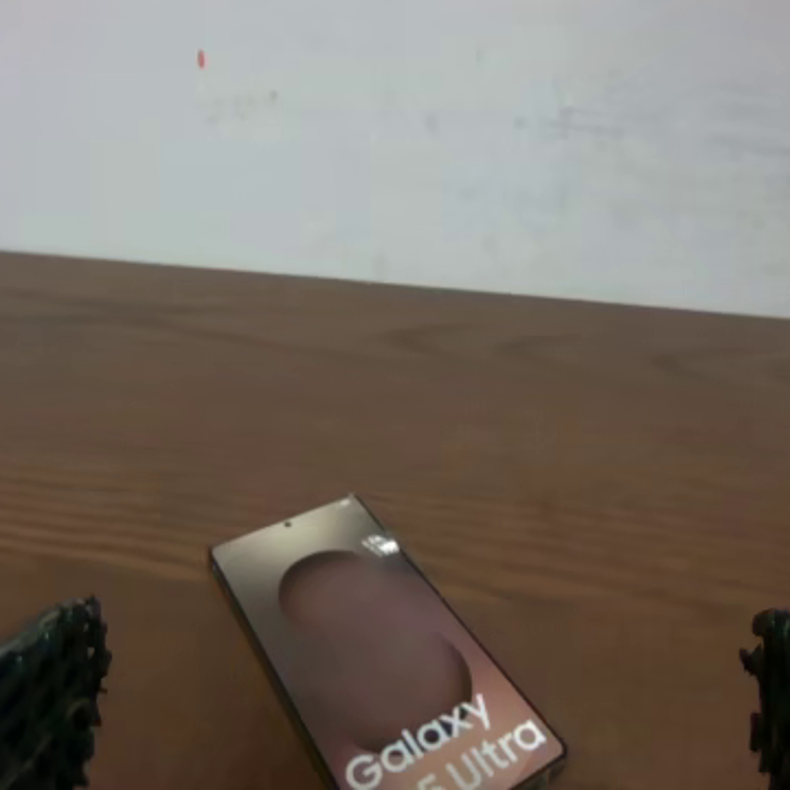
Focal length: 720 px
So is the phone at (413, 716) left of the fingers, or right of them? left
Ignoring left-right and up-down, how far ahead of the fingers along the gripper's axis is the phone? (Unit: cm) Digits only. 11.0
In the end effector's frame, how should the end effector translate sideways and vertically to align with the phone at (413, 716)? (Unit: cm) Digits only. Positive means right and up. [-1.2, -14.6]
